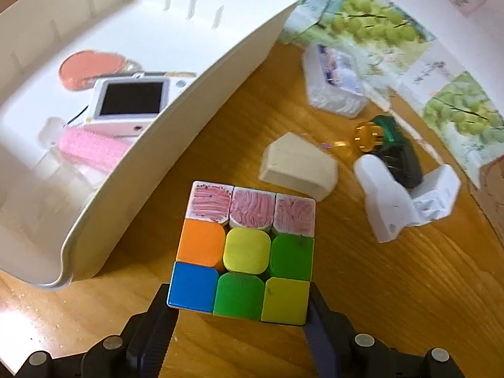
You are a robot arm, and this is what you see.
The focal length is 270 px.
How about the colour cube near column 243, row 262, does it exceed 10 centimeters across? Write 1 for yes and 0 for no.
0
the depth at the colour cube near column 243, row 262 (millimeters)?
Roughly 100 millimeters.
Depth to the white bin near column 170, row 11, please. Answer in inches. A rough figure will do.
Its depth is about 10 inches.
